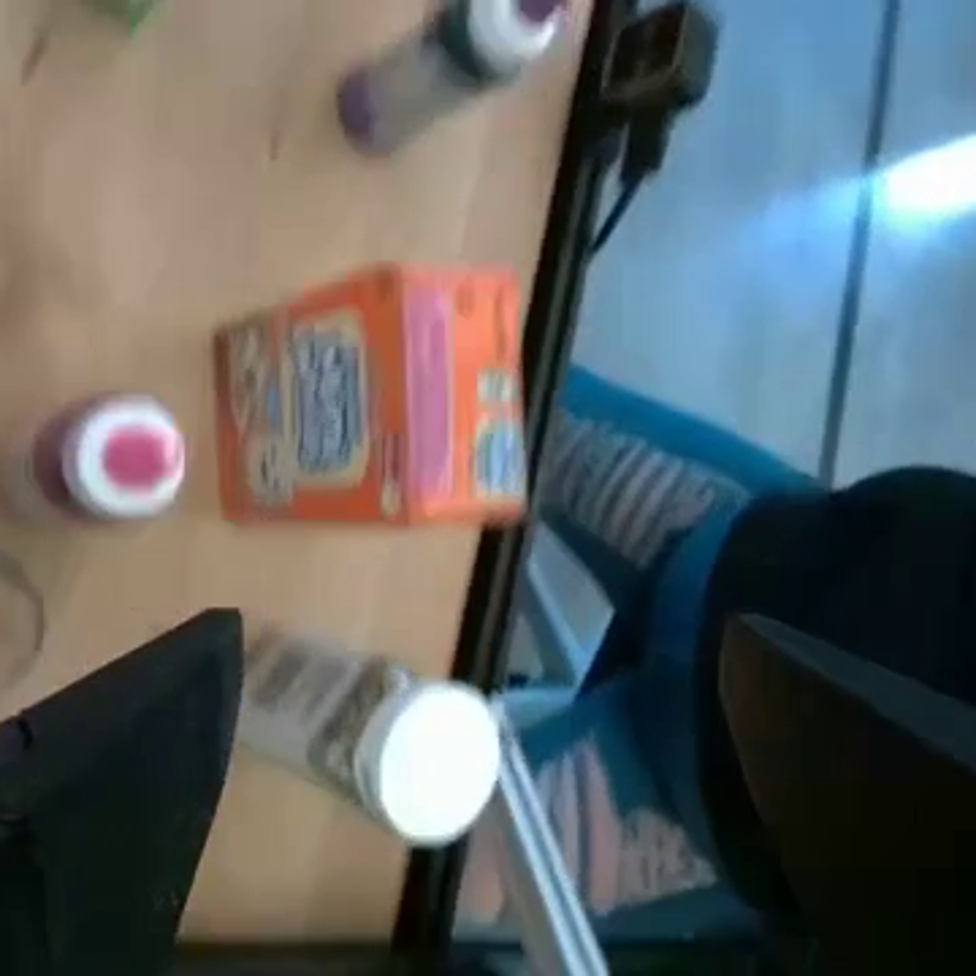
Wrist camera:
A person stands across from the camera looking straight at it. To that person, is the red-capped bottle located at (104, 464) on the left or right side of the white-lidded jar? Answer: right
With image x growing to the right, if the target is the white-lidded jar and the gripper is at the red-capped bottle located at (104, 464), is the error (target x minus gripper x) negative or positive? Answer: positive
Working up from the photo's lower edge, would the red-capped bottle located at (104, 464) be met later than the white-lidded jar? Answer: yes
